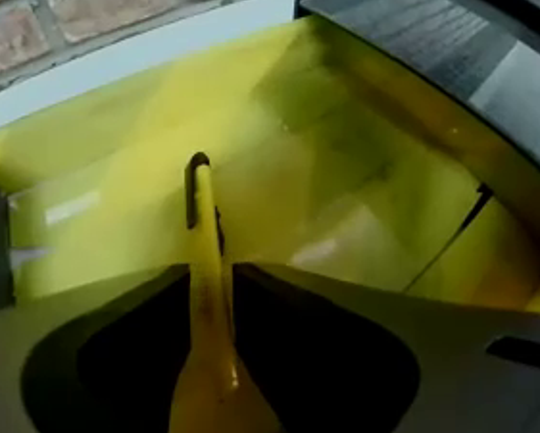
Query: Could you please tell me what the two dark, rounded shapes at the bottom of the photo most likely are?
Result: Probably parts of the gripper
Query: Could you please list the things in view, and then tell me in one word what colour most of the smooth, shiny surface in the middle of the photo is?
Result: Yellow
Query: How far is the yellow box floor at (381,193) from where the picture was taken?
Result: That's 15.2 cm.
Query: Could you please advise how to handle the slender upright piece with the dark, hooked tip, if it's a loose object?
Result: Grip it gently around its narrow shaft, below the dark tip, and lift it slowly.
